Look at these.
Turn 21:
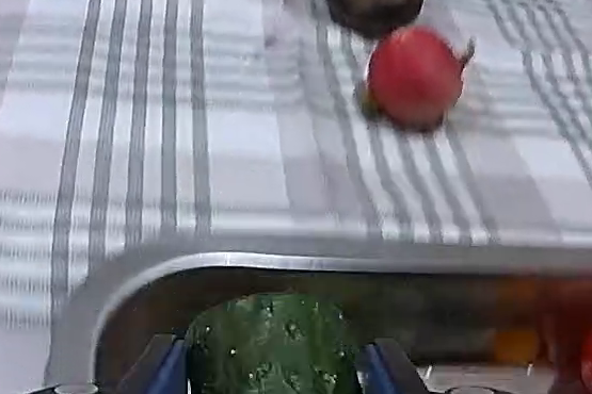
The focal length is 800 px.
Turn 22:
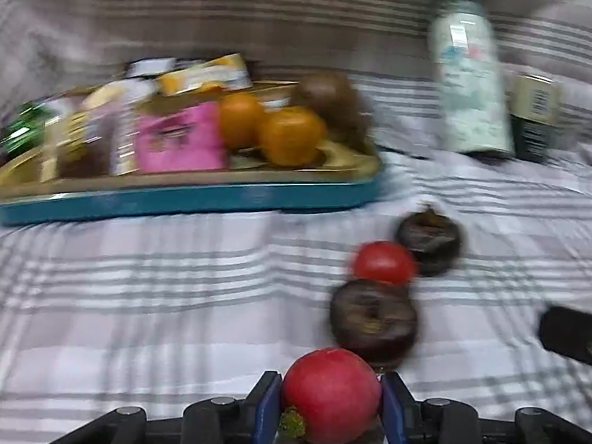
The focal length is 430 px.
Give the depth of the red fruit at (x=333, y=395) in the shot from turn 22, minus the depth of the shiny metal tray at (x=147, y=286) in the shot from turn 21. -0.08 m
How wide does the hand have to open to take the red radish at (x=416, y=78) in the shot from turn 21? 0.04 m
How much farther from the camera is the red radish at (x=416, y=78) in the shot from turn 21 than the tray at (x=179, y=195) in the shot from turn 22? 0.04 m
